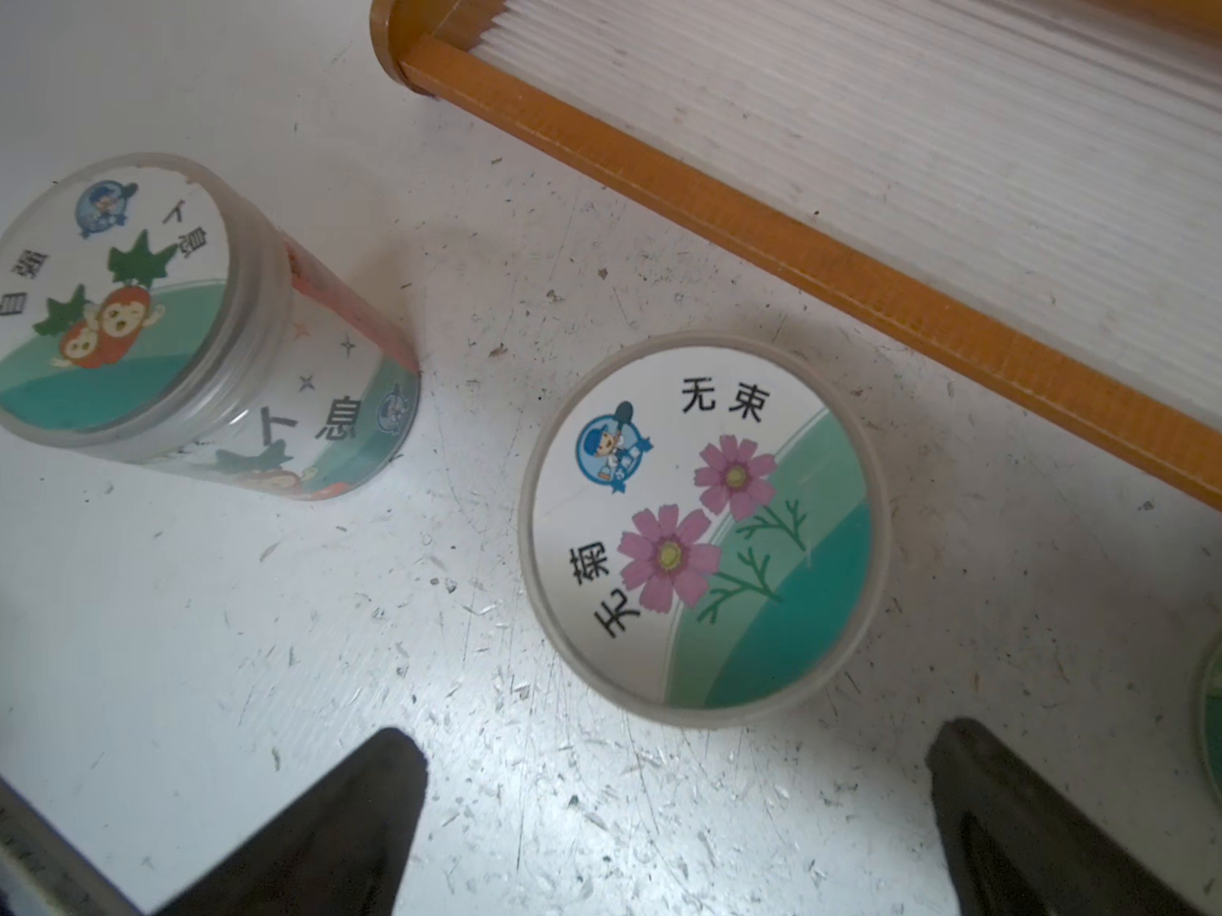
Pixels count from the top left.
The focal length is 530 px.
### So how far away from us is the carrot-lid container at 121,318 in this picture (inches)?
5.6

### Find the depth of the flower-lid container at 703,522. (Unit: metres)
0.117

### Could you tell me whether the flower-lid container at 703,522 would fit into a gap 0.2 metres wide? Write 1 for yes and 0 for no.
1

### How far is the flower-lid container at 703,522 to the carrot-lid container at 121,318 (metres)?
0.164

